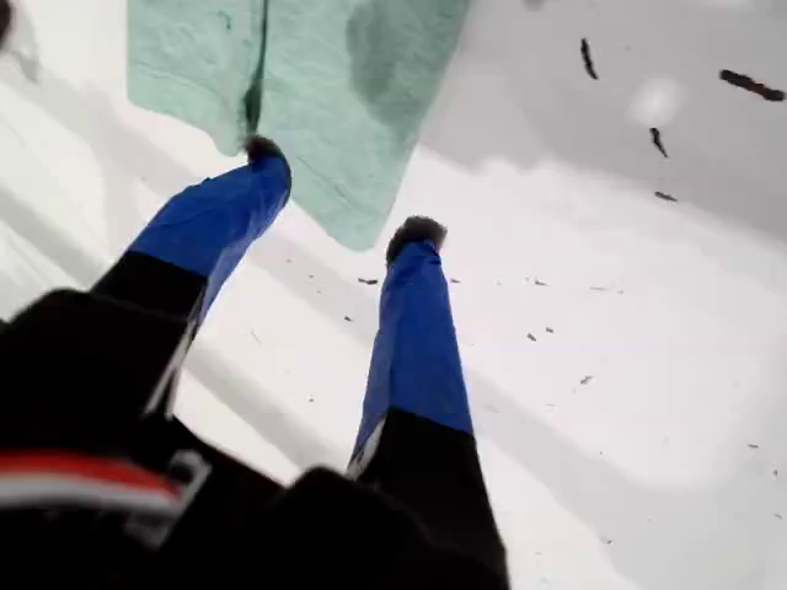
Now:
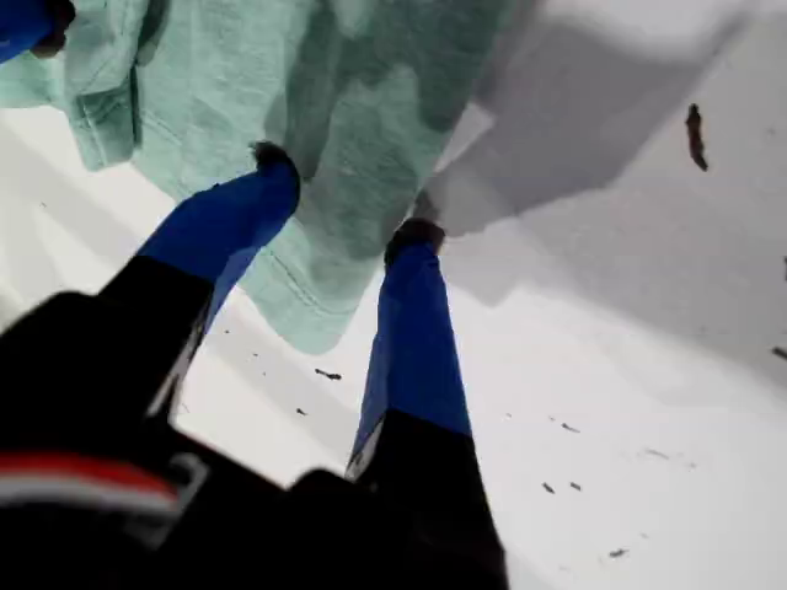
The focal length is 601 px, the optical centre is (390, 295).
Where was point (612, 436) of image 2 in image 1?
[569, 282]
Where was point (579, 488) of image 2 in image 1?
[552, 331]
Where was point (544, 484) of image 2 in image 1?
[528, 335]
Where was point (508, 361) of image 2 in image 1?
[494, 236]
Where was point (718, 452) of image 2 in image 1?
[638, 276]
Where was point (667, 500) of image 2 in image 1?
[611, 328]
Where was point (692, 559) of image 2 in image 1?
[635, 376]
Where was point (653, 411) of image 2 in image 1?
[593, 253]
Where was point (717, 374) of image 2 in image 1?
[628, 212]
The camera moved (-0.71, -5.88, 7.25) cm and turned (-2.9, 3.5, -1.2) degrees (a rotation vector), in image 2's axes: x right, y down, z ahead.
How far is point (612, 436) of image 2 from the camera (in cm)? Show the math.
In image 1: (569, 282)
Lens distortion: small
Without the rotation = (569, 282) rotated by (2.9, -3.5, 1.2) degrees = (531, 255)
Parallax in y = 255 - 436 = -181 px
Pixels from centre = 255 - 295 = -40 px
Depth = (focal length · move down - pixels from centre · move ahead) / parallax = (601 · (-5.88) - (-40) · 7.25) / (-181) = (-3533.88 - (-290)) / (-181) = -3243.88 / (-181) = 17.9 cm
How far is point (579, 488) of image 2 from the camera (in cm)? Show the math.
In image 1: (552, 331)
Lens distortion: small
Without the rotation = (552, 331) rotated by (2.9, -3.5, 1.2) degrees = (512, 303)
Parallax in y = 303 - 488 = -185 px
Pixels from centre = 303 - 295 = 8 px
Depth = (focal length · move down - pixels from centre · move ahead) / parallax = (601 · (-5.88) - 8 · 7.25) / (-185) = (-3533.88 - 58) / (-185) = -3591.88 / (-185) = 19.4 cm
